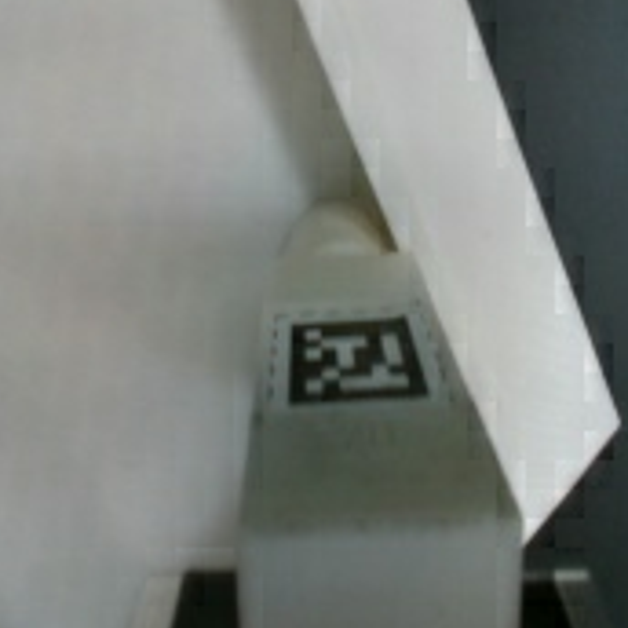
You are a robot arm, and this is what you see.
[request] Compared with the spot at (x=476, y=275), is the spot at (x=96, y=330) farther from the camera?
[reply] yes
[request] Tell me how far it is between the spot at (x=476, y=275) and the spot at (x=129, y=16). Report lengths in cm. Answer in a sentence.
[reply] I get 8.7 centimetres.
[request] Does the spot at (x=129, y=16) lie farther from the camera than the spot at (x=60, y=498)?
[reply] no
[request] Is the spot at (x=195, y=125) nearer the camera than the spot at (x=304, y=458), or is it the reverse? Answer in a sentence.
[reply] The nearer one is the spot at (x=304, y=458).
[request] Could you check if the spot at (x=228, y=502) is closer to the camera than 11 centimetres?
[reply] no
